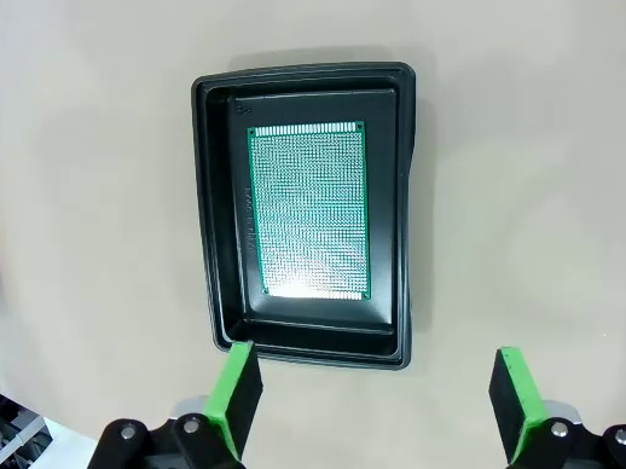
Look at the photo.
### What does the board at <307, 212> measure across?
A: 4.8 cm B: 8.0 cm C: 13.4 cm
B: 8.0 cm

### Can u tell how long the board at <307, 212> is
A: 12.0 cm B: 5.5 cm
A: 12.0 cm

